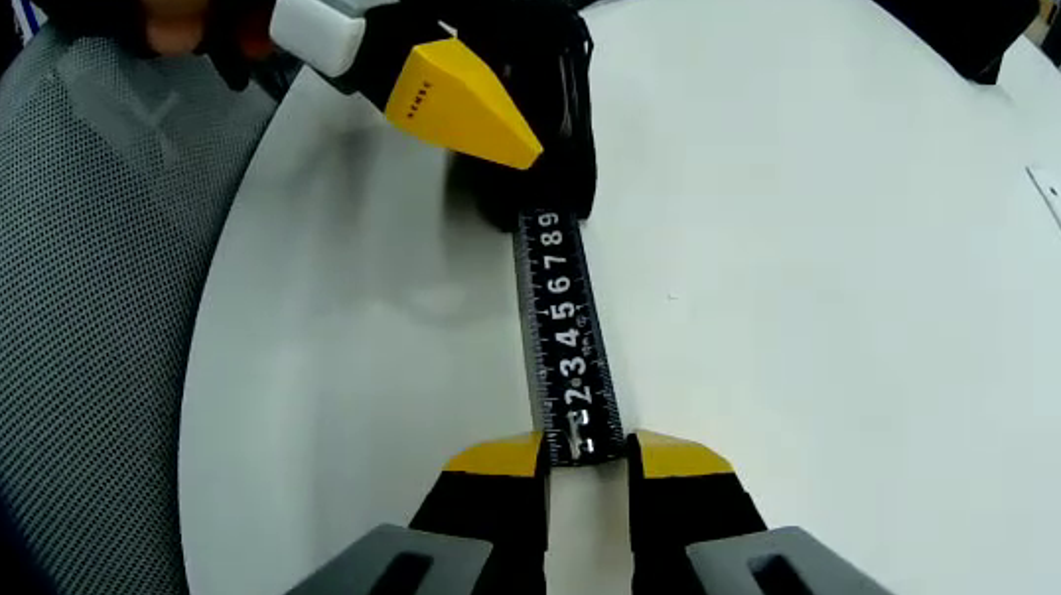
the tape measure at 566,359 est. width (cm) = 2.4
